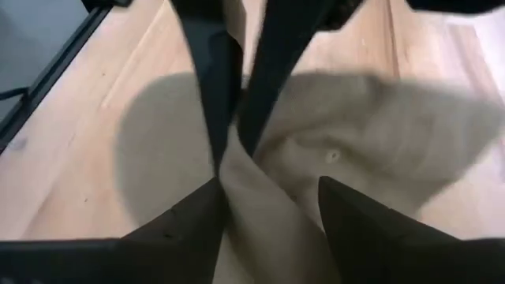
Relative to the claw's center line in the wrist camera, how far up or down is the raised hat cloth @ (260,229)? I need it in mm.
Should be 6 mm down.
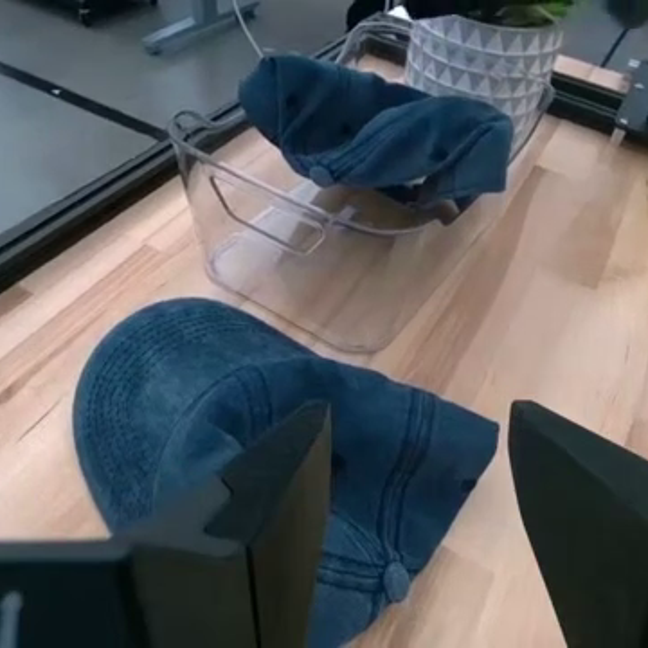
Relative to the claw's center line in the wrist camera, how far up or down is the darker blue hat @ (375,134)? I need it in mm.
Should be 47 mm up.
